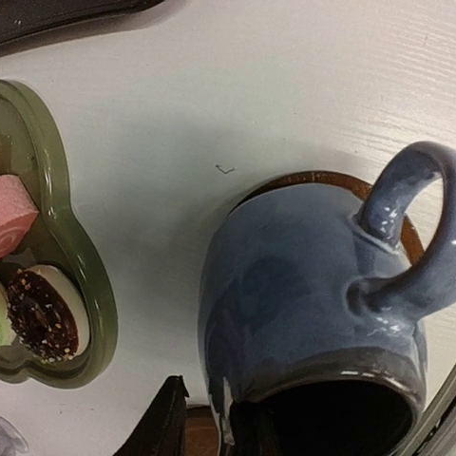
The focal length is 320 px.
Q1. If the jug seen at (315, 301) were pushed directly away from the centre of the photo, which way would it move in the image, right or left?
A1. Right.

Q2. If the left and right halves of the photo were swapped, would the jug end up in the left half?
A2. Yes.

